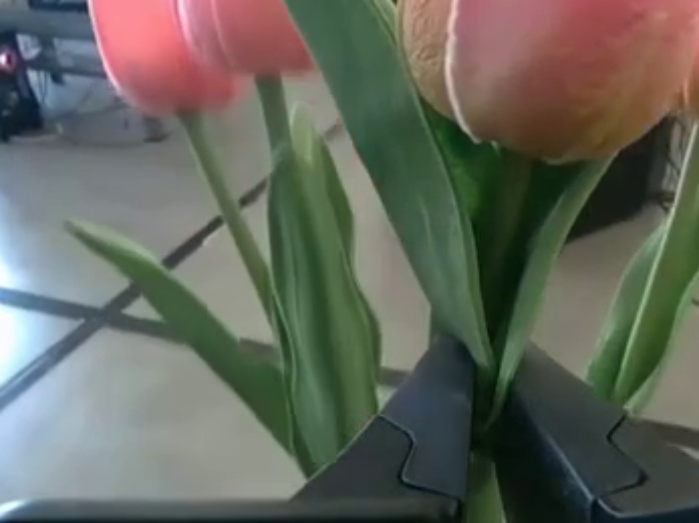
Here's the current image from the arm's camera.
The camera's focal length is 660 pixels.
range offset the surface at (x=351, y=367) behind the surface at (x=395, y=439):
0.062 metres
the pink tulip at (x=565, y=19) depth value:
0.073 metres
far object the surface at (x=565, y=167) vs the surface at (x=315, y=507):
The surface at (x=565, y=167)
